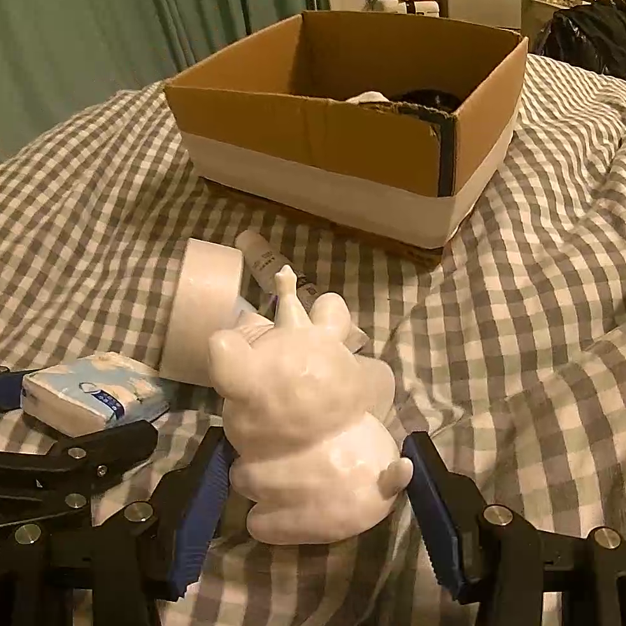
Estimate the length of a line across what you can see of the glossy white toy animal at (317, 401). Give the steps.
Real span: about 4.3 cm
Edge pixels: (228, 438), (366, 381)
Apparent span = sqrt((366 - 228)^2 + (438 - 381)^2) = 149 px
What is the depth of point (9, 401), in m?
0.147
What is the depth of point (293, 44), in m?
0.307
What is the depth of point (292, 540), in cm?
10.7
